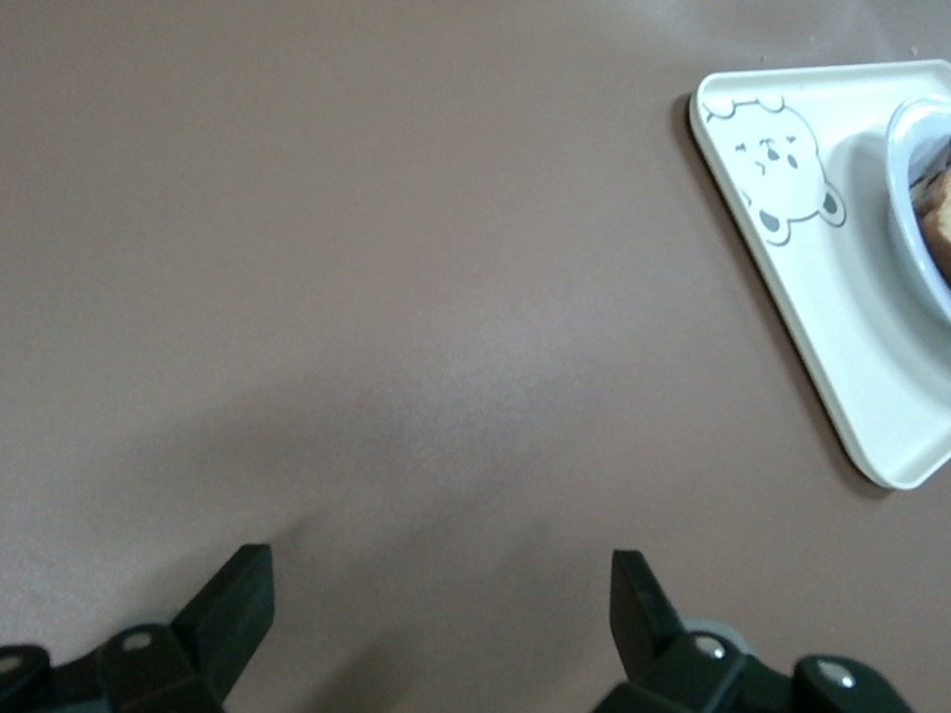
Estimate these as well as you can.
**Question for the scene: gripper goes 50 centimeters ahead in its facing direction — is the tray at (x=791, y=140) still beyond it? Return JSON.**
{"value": false}

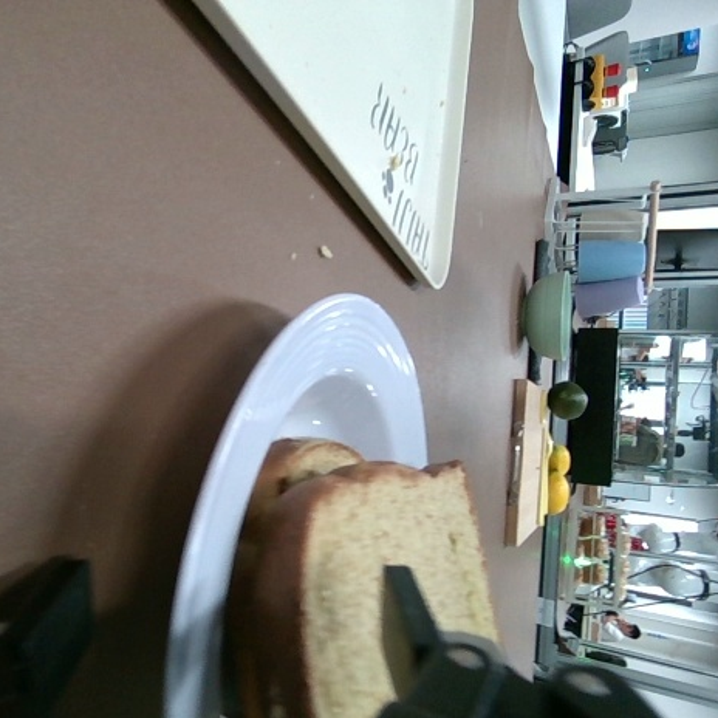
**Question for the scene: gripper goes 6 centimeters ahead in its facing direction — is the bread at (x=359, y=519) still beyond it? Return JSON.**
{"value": false}

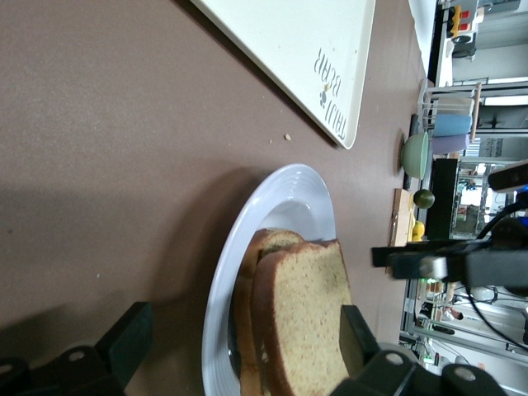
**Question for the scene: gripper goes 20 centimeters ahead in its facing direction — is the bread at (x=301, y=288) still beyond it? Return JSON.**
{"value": false}

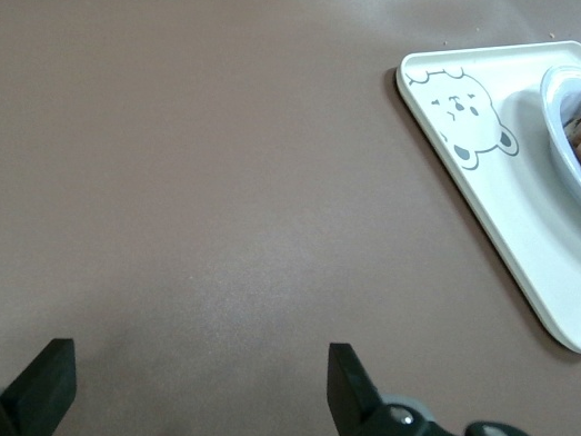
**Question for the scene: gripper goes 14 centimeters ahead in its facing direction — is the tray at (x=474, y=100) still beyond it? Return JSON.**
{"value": true}

